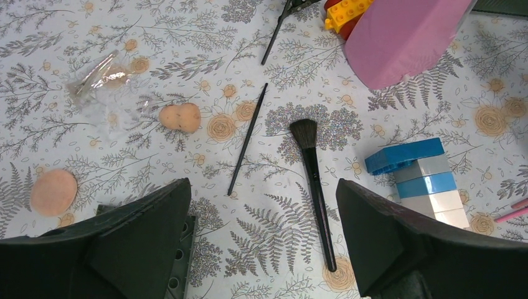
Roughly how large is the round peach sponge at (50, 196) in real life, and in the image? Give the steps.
Real size ≈ 6.2 cm
Opposite edges: (40, 214), (66, 171)
Size in the image = √((66 - 40)² + (214 - 171)²) = 50 px
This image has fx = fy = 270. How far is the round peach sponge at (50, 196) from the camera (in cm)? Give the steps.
Depth = focal length · real size / size in the image = 270 · 6.2 / 50 = 33.5 cm
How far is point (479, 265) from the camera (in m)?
0.050
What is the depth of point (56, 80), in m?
0.392
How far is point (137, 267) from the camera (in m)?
0.090
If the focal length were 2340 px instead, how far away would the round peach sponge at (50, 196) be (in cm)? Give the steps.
Depth = focal length · real size / size in the image = 2340 · 6.2 / 50 = 290.2 cm
